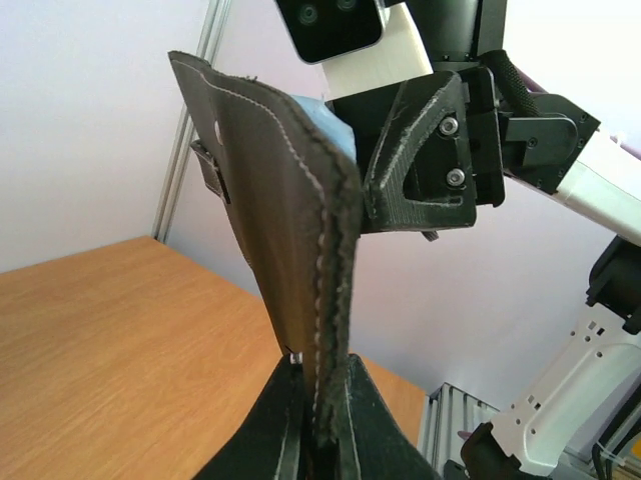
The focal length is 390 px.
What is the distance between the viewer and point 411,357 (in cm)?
80.2

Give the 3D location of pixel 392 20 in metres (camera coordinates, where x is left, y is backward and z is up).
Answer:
(-0.032, -0.167, 0.093)

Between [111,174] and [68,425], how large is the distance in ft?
1.517

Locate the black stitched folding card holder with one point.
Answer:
(290, 220)

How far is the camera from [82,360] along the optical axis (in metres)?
0.526

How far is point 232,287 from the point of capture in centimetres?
84.0

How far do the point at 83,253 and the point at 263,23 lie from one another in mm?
570

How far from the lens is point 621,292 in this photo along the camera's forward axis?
391 millimetres

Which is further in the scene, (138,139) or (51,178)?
(138,139)

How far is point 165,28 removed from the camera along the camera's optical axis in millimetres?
703

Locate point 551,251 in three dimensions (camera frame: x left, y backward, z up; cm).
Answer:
(-41.1, -68.3, -2.5)

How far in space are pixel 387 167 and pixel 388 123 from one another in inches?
0.89

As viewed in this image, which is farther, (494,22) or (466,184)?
(494,22)

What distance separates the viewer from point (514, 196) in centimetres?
68.4

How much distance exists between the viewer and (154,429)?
476 mm

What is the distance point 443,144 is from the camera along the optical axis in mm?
161

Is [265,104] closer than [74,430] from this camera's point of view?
Yes

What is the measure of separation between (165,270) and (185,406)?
353 millimetres
